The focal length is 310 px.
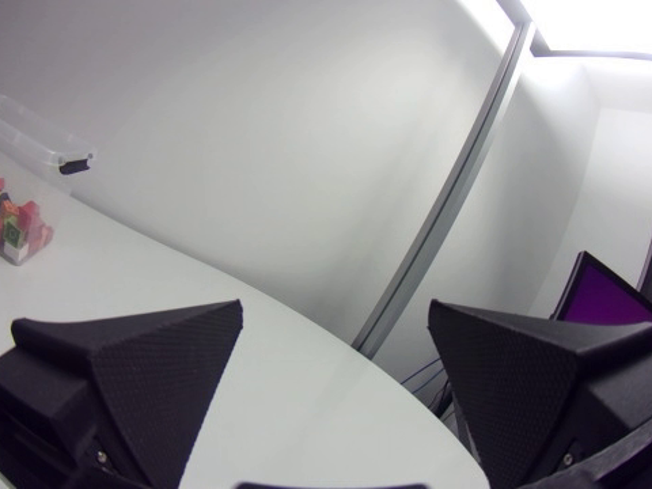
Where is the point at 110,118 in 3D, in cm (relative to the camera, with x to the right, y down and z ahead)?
(-53.4, -29.8, 57.7)

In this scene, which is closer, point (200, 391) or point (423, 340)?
point (200, 391)

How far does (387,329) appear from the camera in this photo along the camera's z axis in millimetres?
746

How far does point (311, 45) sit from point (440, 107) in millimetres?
478

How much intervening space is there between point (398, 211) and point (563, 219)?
1264 mm

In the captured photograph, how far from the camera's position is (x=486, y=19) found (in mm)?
864

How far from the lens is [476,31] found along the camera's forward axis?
2.841ft

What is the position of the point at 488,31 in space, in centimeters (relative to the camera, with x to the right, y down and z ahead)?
(63.9, -83.9, 88.5)

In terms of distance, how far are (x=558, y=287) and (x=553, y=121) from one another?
0.940m

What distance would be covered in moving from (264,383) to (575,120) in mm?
2016

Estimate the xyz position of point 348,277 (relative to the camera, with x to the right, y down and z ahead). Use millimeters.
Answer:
(70, 105, 966)

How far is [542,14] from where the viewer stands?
0.561m

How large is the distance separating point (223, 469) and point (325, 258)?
711mm

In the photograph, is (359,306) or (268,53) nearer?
(268,53)

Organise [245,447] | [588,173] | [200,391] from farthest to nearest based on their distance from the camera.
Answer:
1. [588,173]
2. [245,447]
3. [200,391]

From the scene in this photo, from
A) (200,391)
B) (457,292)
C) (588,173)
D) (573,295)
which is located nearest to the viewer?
(200,391)

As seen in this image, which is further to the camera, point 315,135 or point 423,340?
point 423,340

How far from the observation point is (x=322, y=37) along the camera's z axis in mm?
707

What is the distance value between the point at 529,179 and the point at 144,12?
1.593 meters

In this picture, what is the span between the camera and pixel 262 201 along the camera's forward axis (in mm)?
796

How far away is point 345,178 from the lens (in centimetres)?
86.3

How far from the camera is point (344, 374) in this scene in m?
0.593

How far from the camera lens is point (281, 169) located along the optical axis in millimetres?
789
